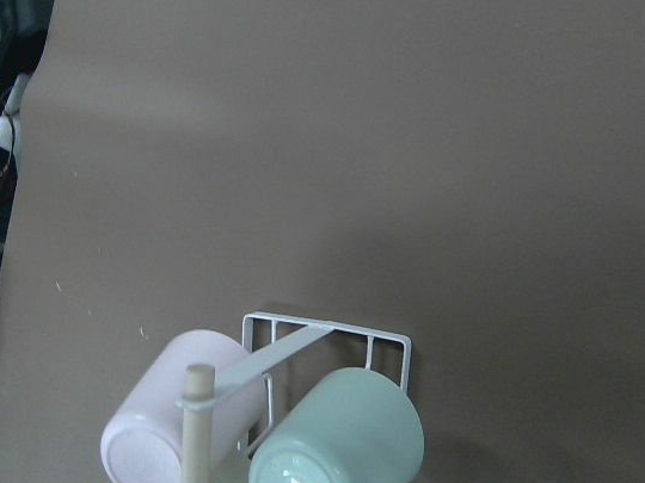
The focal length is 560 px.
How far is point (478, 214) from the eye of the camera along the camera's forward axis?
1.176ft

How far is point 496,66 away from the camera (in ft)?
1.131

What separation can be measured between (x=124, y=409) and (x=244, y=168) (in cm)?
22.3

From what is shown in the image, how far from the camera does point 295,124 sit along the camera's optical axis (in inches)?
16.19

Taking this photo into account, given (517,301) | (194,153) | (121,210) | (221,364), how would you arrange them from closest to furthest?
(221,364), (517,301), (194,153), (121,210)

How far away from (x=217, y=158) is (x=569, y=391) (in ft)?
1.001

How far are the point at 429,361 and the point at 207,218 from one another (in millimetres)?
211

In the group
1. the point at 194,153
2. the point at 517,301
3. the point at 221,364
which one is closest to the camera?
the point at 221,364

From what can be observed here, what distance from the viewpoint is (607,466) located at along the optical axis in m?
0.339

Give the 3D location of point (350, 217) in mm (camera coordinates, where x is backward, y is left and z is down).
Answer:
(-400, -20, -17)

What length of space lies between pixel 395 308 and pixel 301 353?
88 millimetres

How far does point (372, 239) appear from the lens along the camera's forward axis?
394 mm

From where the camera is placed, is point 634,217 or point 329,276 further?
point 329,276

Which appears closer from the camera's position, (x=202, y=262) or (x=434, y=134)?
(x=434, y=134)

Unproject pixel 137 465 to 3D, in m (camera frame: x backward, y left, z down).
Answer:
(-0.255, 0.084, 0.102)

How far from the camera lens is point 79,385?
55.4 cm

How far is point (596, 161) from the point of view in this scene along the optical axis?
1.068 ft

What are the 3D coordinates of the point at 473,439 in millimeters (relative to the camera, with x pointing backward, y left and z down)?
(-375, -103, 135)

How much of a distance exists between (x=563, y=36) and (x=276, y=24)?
199mm

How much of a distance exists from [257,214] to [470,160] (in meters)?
0.169

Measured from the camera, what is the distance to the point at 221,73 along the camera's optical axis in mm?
436

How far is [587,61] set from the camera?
0.323 m

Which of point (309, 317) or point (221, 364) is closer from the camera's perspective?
point (221, 364)
